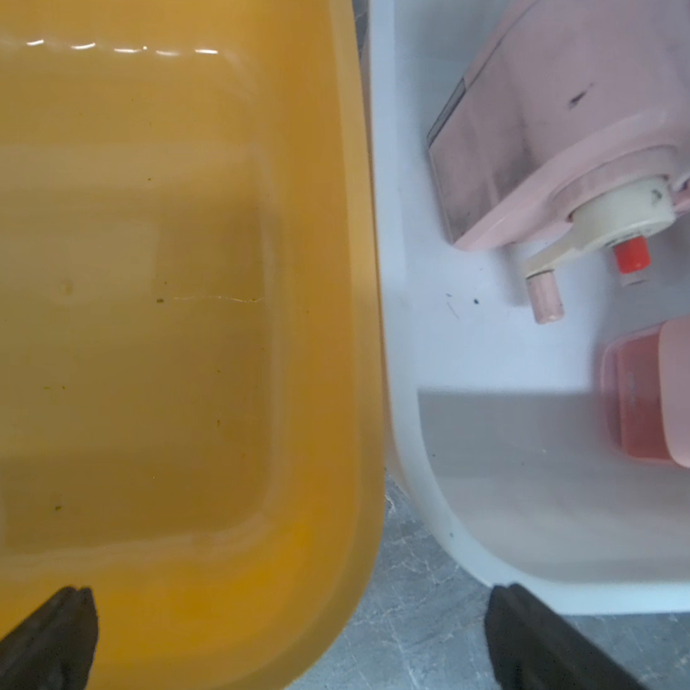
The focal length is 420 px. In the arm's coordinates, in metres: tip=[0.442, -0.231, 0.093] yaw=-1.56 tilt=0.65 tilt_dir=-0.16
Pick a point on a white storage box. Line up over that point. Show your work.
White storage box: pixel (441, 505)
Where the gripper would land: (264, 535)
Error right in the image ≈ 0.043 m
Error up in the image ≈ 0.018 m
Image right, in the arm's axes = (cos(yaw), sin(yaw)) = (cos(-1.56), sin(-1.56)) = (0.011, -1.000)
Image up, in the arm's axes = (-sin(yaw), cos(yaw)) = (1.000, 0.011)
Move = error right · image right + error up · image up = 0.043 · (0.011, -1.000) + 0.018 · (1.000, 0.011) = (0.018, -0.043) m
Target = tip + move = (0.442, -0.231) + (0.018, -0.043) = (0.460, -0.274) m
Distance to move = √(0.018² + (-0.043)²) = 0.047 m
Lined up before the move (within 0.02 m)? 0.047 ≥ 0.02, so no
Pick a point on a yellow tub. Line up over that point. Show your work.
Yellow tub: pixel (15, 276)
Where the gripper would land: (264, 535)
Error right in the image ≈ -0.105 m
Error up in the image ≈ 0.098 m
Image right, in the arm's axes = (cos(yaw), sin(yaw)) = (cos(-1.56), sin(-1.56)) = (0.011, -1.000)
Image up, in the arm's axes = (-sin(yaw), cos(yaw)) = (1.000, 0.011)
Move = error right · image right + error up · image up = -0.105 · (0.011, -1.000) + 0.098 · (1.000, 0.011) = (0.097, 0.106) m
Target = tip + move = (0.442, -0.231) + (0.097, 0.106) = (0.539, -0.125) m
Distance to move = √(0.097² + 0.106²) = 0.144 m
Lined up before the move (within 0.02 m)? 0.144 ≥ 0.02, so no
